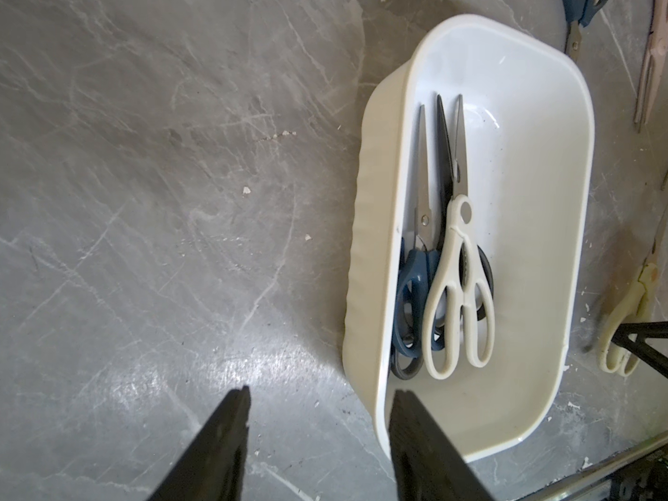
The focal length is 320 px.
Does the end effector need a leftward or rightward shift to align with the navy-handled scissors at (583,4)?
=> right
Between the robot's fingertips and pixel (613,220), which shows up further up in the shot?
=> pixel (613,220)
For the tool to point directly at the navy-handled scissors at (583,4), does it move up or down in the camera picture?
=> up
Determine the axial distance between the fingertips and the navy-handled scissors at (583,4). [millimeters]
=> 283
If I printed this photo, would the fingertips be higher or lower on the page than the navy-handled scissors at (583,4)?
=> lower
